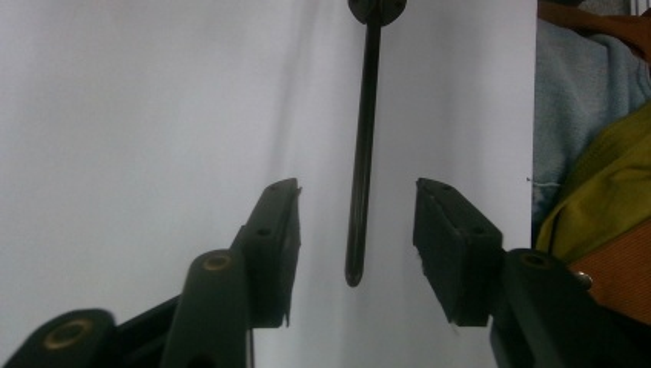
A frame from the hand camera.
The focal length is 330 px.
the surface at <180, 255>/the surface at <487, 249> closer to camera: The surface at <487, 249>
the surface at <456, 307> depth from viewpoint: 7.5cm
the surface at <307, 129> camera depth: 16.9cm
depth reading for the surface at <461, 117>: 18.0cm
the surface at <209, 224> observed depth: 15.6cm
